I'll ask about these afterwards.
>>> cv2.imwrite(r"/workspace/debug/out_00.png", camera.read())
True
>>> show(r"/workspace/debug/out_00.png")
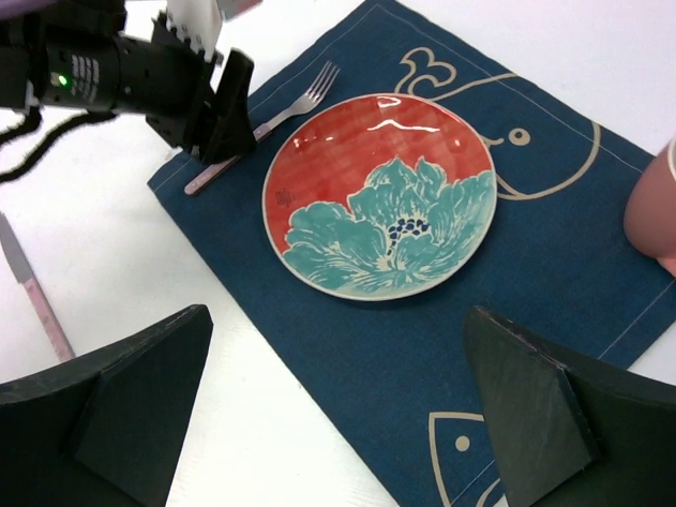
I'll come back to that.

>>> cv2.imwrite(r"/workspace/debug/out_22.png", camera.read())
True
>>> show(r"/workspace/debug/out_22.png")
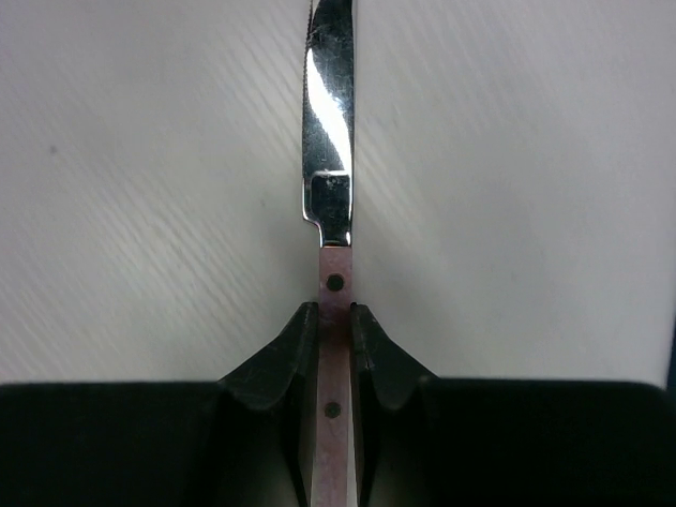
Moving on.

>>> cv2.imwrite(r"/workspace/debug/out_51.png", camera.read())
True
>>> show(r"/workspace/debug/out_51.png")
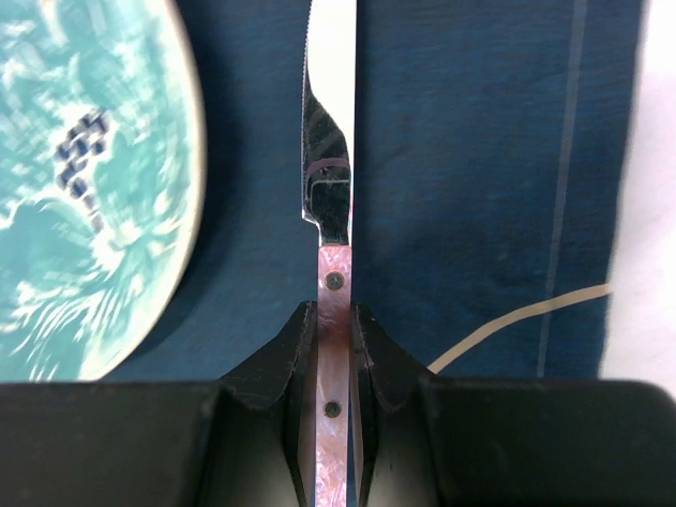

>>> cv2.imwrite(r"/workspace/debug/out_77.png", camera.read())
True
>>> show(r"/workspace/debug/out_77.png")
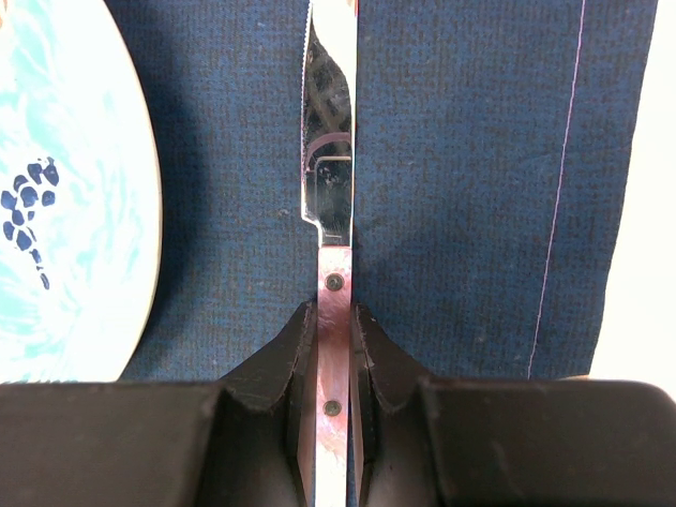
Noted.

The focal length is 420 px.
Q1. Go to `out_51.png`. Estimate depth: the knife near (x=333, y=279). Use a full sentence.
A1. From where the picture was taken, the knife near (x=333, y=279) is about 5.6 inches away.

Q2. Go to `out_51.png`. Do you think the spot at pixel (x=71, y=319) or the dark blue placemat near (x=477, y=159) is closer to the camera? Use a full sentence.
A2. When the spot at pixel (x=71, y=319) and the dark blue placemat near (x=477, y=159) are compared by distance to the camera, the closer is the dark blue placemat near (x=477, y=159).

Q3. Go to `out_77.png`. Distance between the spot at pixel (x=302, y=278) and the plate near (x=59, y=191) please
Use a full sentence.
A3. Going straight from the spot at pixel (x=302, y=278) to the plate near (x=59, y=191) covers 3.6 inches.

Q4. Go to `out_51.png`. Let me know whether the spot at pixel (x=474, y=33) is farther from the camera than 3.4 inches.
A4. Yes.

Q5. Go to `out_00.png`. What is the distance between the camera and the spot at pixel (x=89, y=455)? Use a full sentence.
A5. In camera coordinates, the spot at pixel (x=89, y=455) has a depth of 3.1 inches.

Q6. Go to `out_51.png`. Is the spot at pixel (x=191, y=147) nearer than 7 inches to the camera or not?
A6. Yes.

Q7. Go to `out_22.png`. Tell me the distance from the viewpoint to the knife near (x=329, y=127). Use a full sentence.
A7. The z-distance from the camera to the knife near (x=329, y=127) is 5.5 inches.

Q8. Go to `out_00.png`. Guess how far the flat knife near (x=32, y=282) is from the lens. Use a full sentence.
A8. The distance between the camera and the flat knife near (x=32, y=282) comes out to 17.9 inches.

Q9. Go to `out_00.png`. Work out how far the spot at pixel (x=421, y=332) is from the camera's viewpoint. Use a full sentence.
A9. The spot at pixel (x=421, y=332) lies at roughly 14.1 inches from the camera.

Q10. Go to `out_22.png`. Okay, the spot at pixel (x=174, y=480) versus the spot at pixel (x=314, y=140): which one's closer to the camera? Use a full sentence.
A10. For the spot at pixel (x=174, y=480) versus the spot at pixel (x=314, y=140), closer to the camera is the spot at pixel (x=174, y=480).

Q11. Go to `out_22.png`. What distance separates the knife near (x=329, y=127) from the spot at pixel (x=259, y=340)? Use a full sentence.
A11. Measured in 3D, the distance from the knife near (x=329, y=127) to the spot at pixel (x=259, y=340) is 3.0 inches.

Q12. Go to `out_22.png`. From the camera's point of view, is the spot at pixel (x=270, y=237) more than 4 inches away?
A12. Yes.

